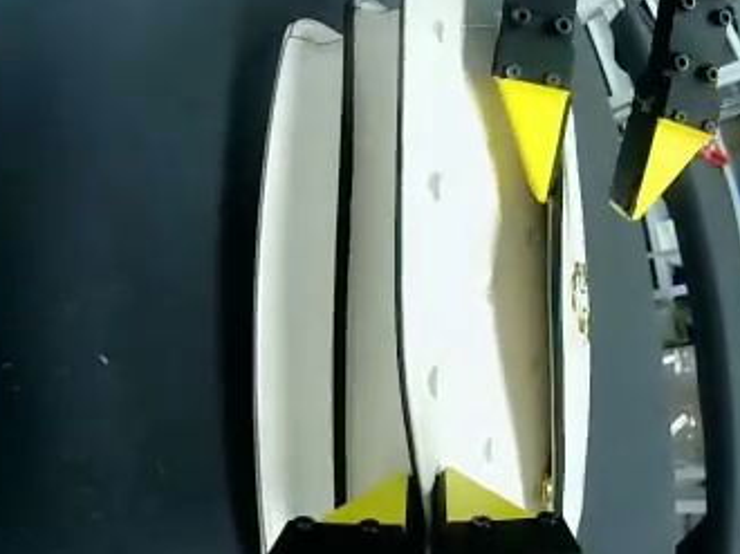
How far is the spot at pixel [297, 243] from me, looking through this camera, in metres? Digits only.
0.135
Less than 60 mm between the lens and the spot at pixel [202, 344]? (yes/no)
no
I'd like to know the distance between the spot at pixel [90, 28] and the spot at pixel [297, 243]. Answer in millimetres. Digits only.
121
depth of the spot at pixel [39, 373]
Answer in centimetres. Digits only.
11.2
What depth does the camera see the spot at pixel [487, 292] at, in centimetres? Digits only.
13.5
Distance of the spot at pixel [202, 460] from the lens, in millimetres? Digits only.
138
